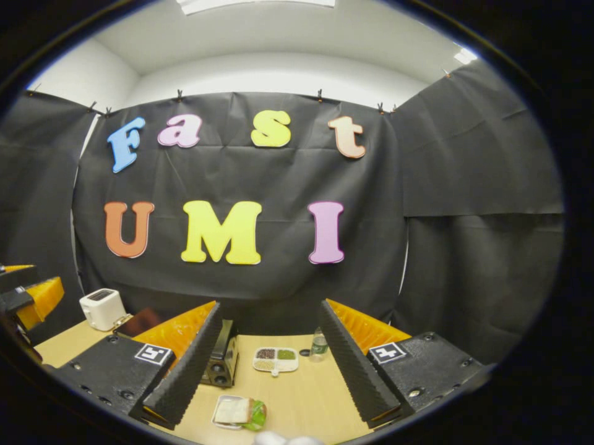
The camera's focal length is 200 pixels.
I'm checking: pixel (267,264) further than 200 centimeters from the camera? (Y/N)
N
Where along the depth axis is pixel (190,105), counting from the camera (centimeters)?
Estimated at 80.3 centimeters.
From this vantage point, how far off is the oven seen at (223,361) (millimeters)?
Estimated at 349 millimeters.
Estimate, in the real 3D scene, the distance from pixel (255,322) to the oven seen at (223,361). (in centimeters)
Roughly 48.4 centimeters in a straight line.
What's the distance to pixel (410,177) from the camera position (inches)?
Maybe 35.8 inches.
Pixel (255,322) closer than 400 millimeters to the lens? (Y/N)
N
